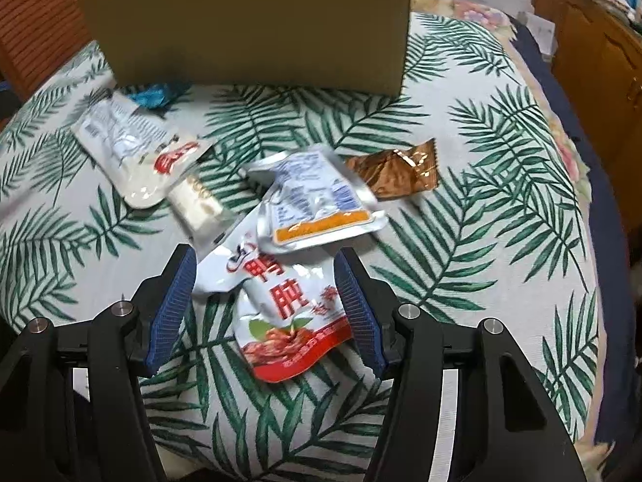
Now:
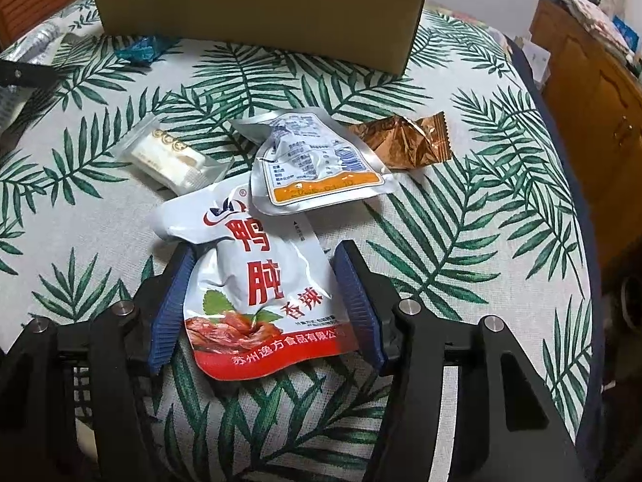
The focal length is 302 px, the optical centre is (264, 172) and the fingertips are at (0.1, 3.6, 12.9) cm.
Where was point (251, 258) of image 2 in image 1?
[271, 284]
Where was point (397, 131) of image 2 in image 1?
[390, 164]
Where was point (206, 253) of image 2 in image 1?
[238, 294]
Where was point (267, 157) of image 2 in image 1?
[273, 200]
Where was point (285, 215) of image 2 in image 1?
[285, 252]
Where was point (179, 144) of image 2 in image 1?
[205, 192]
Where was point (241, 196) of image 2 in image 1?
[249, 238]
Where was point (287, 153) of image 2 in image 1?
[289, 196]
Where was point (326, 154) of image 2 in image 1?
[322, 196]
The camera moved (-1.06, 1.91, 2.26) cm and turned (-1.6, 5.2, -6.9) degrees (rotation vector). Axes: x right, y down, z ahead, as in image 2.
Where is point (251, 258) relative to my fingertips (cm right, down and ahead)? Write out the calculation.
Match in image 1: (271, 284)
Lens distortion: too large to triangulate
Depth ≈ 11.1 cm
Right of the camera = (x - centre x) * depth / focal length = (251 - 264) * 11.1 / 302 = -0.5 cm
Down from the camera = (y - centre y) * depth / focal length = (258 - 172) * 11.1 / 302 = 3.2 cm
Offset = (right, down, depth) - fingertips = (-0.5, 3.2, 11.1) - (0.1, 3.6, 12.9) = (-0.6, -0.4, -1.8) cm
Between the fingers? yes
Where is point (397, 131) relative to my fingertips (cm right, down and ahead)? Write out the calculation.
Match in image 1: (390, 164)
Lens distortion: too large to triangulate
Depth ≈ 14.1 cm
Right of the camera ≈ 6.7 cm
Down from the camera ≈ -2.1 cm
Offset = (right, down, depth) - fingertips = (6.7, -2.1, 14.1) - (0.1, 3.6, 12.9) = (6.6, -5.7, 1.2) cm
Between the fingers? no
